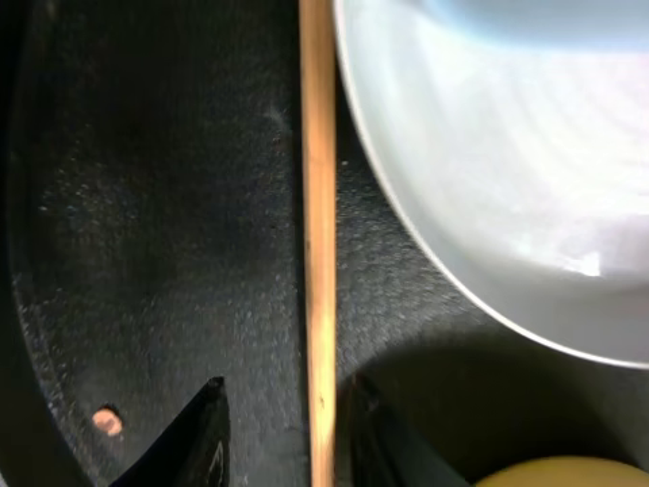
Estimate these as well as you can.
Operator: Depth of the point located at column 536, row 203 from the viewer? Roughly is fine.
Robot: 12 cm
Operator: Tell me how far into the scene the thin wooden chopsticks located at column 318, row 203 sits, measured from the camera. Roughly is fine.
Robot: 11 cm
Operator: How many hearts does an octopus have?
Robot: Three hearts
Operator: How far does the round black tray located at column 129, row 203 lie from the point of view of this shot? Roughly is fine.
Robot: 11 cm
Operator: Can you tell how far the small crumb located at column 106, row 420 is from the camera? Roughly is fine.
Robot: 13 cm
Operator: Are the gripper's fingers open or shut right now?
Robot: The gripper looks open, with its two fingers apart.
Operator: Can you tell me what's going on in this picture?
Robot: A dark gripper is positioned around a thin wooden stick on a black surface, with a shiny white dish to the right, part of something yellow at the bottom right and a small orange-brown bit at the lower left.
